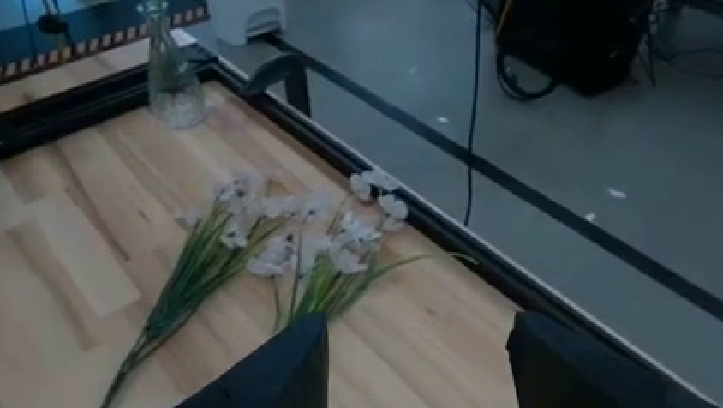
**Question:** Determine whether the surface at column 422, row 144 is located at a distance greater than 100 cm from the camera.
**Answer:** Yes

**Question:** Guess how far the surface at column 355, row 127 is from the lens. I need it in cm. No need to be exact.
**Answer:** Maybe 222 cm.

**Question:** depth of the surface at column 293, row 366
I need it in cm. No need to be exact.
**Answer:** Somewhere near 8 cm.

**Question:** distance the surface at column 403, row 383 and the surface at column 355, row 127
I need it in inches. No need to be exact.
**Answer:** It comes to 72 in.

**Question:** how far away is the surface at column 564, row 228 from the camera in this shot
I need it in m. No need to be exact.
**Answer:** Close to 1.76 m.

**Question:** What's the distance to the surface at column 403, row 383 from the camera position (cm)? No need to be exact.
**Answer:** It's roughly 44 cm from the lens.

